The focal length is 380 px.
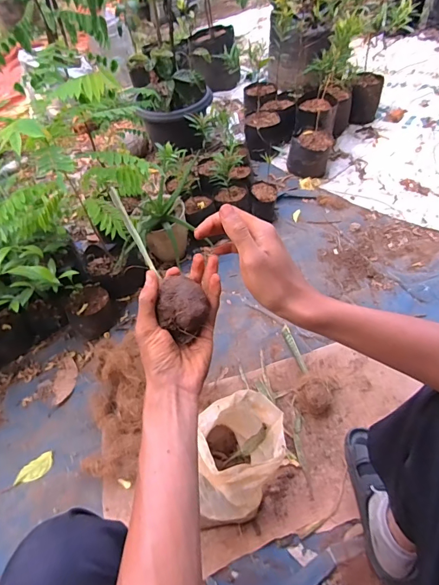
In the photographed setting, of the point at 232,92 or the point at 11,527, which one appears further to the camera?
the point at 232,92

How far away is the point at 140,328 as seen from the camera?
0.393 m

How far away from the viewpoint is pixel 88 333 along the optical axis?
1.115 metres

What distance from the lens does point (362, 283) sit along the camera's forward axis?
1.198 metres

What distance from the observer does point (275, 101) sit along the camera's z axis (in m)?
1.644

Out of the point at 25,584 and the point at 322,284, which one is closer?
the point at 25,584

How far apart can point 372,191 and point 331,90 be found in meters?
0.494

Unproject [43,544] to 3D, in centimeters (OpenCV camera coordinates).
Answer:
(-15.5, 21.9, 34.7)

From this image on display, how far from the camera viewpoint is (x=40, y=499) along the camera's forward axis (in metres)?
0.878

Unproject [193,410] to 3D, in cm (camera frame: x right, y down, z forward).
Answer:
(-2.7, 11.7, 39.6)

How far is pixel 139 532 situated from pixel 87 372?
80.1 cm

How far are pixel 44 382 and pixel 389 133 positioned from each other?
1.712 meters

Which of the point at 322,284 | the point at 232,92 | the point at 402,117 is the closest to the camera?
the point at 322,284

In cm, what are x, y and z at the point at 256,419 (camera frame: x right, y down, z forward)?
(7.7, 26.5, 83.9)

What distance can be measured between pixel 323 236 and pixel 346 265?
153 millimetres

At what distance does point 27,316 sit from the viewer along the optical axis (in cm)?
114.9

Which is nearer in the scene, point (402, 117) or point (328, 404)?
point (328, 404)

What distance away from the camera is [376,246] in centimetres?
130.2

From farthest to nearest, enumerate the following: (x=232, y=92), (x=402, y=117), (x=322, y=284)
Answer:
1. (x=232, y=92)
2. (x=402, y=117)
3. (x=322, y=284)

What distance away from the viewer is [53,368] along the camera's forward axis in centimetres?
110.3

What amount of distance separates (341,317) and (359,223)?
1102 millimetres

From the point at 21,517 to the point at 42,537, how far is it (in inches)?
24.88

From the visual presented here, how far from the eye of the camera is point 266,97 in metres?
1.724
